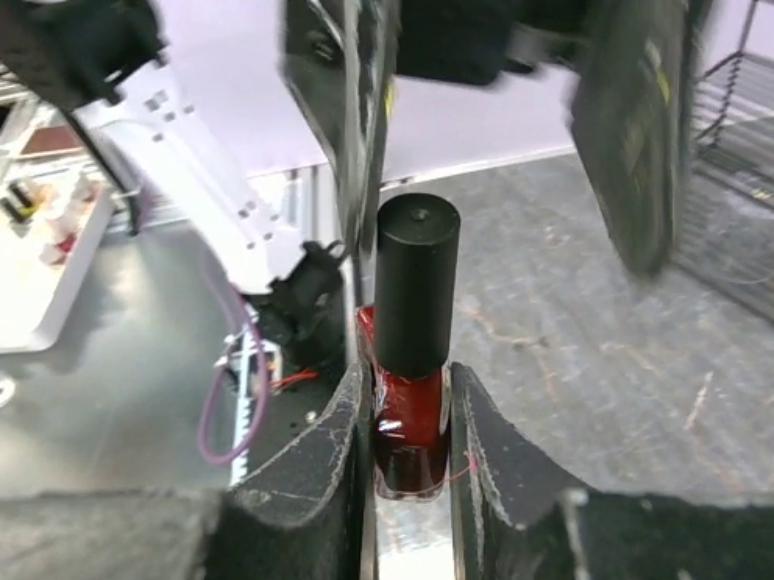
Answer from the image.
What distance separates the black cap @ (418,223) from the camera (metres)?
about 0.102 m

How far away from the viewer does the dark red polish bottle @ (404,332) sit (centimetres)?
about 11.3 cm

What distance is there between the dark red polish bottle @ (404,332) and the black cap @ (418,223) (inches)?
about 0.9 in

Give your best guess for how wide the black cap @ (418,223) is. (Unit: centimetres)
about 1.4 cm

